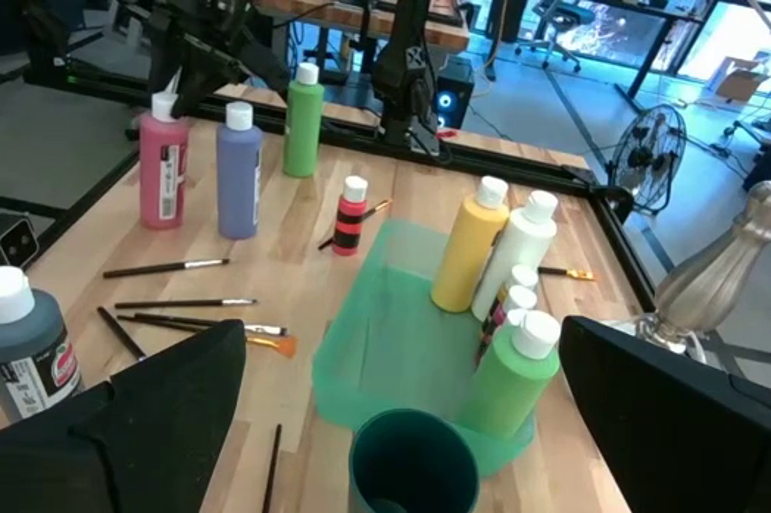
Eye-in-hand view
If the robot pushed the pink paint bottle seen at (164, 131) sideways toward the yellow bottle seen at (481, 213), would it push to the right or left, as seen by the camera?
right
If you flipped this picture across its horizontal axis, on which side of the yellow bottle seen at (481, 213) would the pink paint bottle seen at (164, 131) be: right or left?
left
